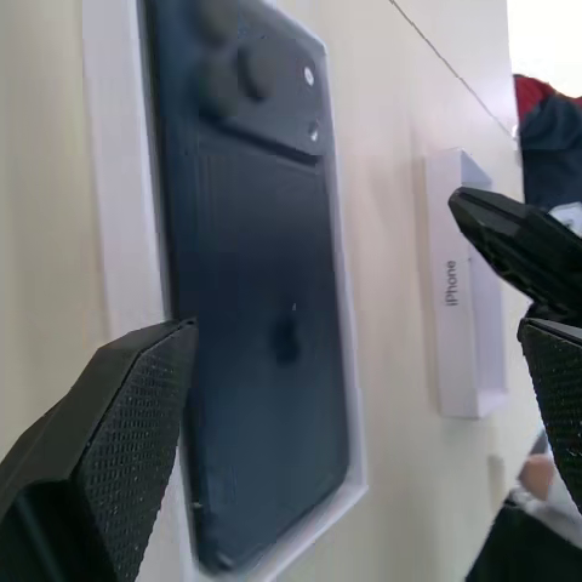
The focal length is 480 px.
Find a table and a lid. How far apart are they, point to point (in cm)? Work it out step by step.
Table: pixel (0, 182), depth ≈ 10.5 cm
Lid: pixel (460, 283), depth ≈ 32.5 cm
Gap across the image ≈ 16.8 cm
Depth gap = 32.5 - 10.5 = 22.0 cm
Distance = sqrt(gap across the image^2 + depth gap^2) = sqrt(16.8^2 + 22.0^2) = 27.7 cm
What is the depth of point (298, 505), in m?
0.153
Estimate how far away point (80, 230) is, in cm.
11.9
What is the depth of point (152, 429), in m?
0.078
